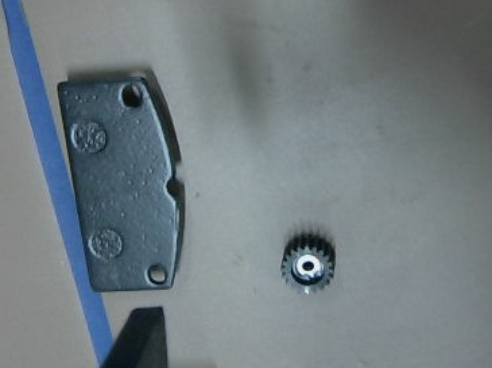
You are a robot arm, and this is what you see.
[INFO] remaining stroke from fingertips to the small black toothed bearing gear: 9 cm
[INFO] L/R of the small black toothed bearing gear w.r.t. gripper: left
